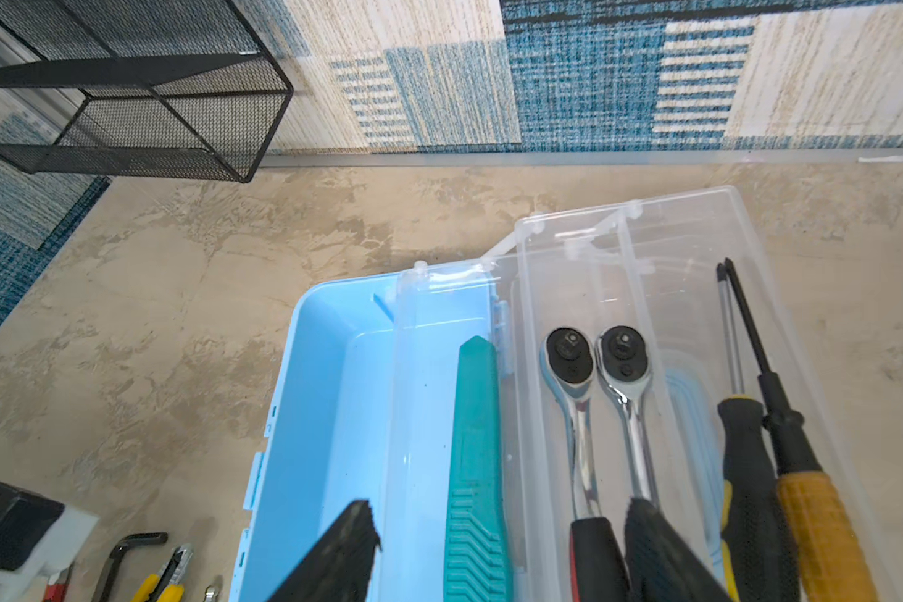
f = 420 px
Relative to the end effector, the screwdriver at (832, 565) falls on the right.
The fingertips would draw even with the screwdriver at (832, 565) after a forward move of 2.8 cm.
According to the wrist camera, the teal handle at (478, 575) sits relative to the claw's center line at 11.6 cm down.
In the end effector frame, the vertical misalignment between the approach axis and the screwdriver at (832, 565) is 6.1 cm down.
